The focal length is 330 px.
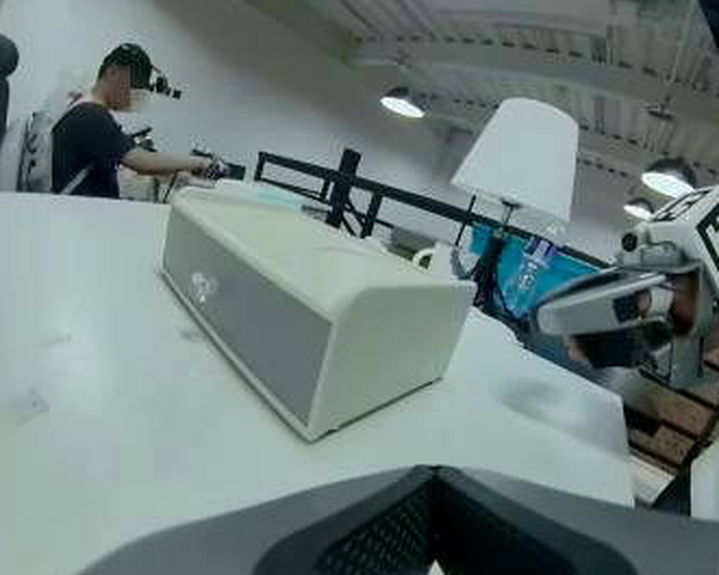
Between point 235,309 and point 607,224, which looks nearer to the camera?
point 235,309

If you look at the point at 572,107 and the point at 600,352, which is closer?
the point at 600,352

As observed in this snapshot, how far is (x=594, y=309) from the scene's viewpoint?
0.190 meters

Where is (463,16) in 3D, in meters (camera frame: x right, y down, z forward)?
(0.768, -2.352, 2.273)

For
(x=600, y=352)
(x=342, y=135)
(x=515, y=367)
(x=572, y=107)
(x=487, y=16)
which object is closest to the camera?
(x=600, y=352)

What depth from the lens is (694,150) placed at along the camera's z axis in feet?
7.362

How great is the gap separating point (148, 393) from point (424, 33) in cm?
396.6

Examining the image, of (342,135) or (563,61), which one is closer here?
(563,61)

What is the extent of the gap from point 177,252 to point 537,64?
342.0cm

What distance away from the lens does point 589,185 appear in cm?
363.4

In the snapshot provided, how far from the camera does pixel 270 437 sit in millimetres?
163

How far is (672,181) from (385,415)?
2.885 metres

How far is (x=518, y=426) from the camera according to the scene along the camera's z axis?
0.222m

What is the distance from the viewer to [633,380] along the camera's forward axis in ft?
1.391

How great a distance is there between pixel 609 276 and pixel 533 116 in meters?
0.347

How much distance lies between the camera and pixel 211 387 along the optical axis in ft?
0.611

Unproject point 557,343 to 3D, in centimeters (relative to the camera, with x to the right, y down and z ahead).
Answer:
(33.4, 9.6, 48.6)

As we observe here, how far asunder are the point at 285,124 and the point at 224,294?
12.467 feet

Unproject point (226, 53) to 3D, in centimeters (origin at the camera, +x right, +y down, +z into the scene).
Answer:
(-140.6, -231.6, 291.9)

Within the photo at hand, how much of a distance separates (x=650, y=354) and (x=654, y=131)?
3.986 metres

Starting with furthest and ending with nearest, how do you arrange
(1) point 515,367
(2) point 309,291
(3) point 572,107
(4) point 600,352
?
(3) point 572,107, (1) point 515,367, (4) point 600,352, (2) point 309,291

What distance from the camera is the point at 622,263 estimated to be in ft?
0.763

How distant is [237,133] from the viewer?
325.5 centimetres
